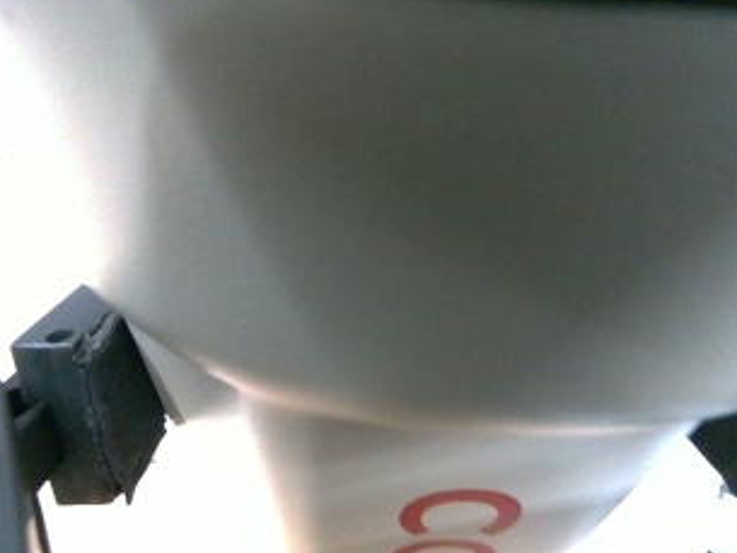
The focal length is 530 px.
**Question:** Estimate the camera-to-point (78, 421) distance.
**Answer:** 72 mm

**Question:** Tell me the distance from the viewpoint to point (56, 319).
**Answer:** 75 mm

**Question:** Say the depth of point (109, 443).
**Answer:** 74 mm

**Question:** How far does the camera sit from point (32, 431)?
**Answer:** 69 mm

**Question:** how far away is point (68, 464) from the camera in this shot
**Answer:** 75 mm

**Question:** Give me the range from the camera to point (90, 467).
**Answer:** 74 mm

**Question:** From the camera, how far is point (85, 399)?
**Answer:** 70 mm

